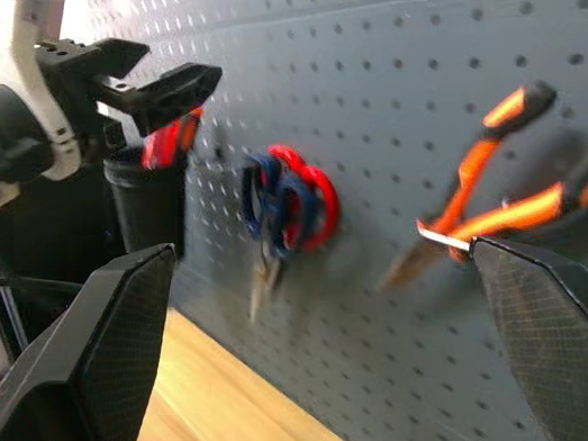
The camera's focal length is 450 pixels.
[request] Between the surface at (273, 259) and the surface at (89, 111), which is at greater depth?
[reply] surface at (273, 259)
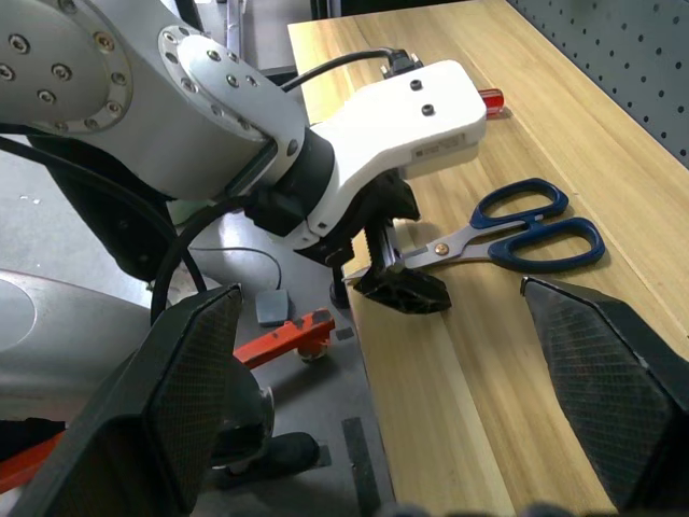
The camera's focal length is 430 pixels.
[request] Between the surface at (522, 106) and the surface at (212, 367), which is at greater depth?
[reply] surface at (522, 106)
